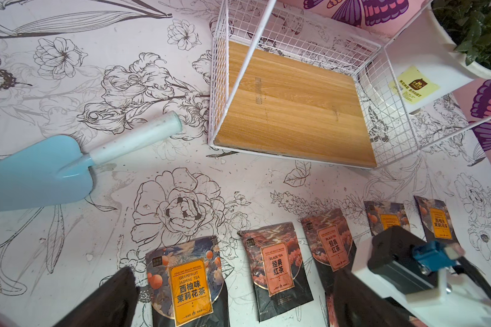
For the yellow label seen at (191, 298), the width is 3.6 cm.
